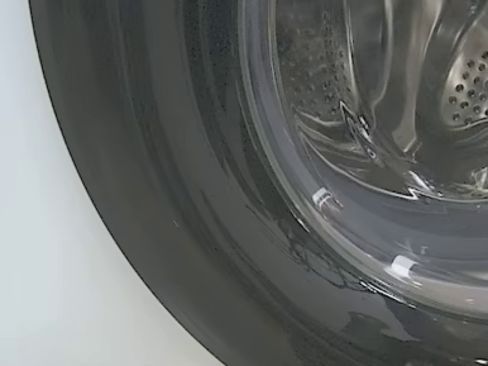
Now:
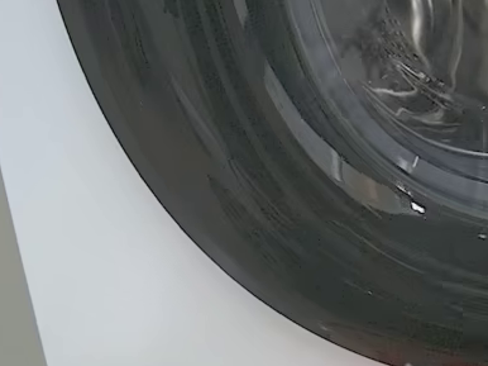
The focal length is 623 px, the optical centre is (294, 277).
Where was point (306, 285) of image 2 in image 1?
[237, 294]
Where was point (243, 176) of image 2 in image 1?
[191, 190]
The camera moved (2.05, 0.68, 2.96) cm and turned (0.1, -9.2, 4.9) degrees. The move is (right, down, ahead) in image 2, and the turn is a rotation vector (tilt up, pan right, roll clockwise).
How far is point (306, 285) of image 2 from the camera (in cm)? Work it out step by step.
In image 1: (237, 294)
Lens distortion: small
With the camera's turn undone = (237, 294) rotated by (-0.1, 9.2, -4.9) degrees = (339, 296)
Shift in x = 339 − 306 = 33 px
Pixels from centre = 339 − 294 = 45 px
Depth = (focal length × move right − pixels from centre × move ahead) ÷ shift = (623 × 2.05 − 45 × 2.96) ÷ 33 = (1277.15 − 133.2) ÷ 33 = 1143.95 ÷ 33 = 34.7 cm
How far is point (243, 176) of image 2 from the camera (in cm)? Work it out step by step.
In image 1: (191, 190)
Lens distortion: small
With the camera's turn undone = (191, 190) rotated by (-0.1, 9.2, -4.9) degrees = (285, 197)
Shift in x = 285 − 243 = 42 px
Pixels from centre = 285 − 294 = -9 px
Depth = (focal length × move right − pixels from centre × move ahead) ÷ shift = (623 × 2.05 − (-9) × 2.96) ÷ 42 = (1277.15 − (-26.64)) ÷ 42 = 1303.79 ÷ 42 = 31.0 cm
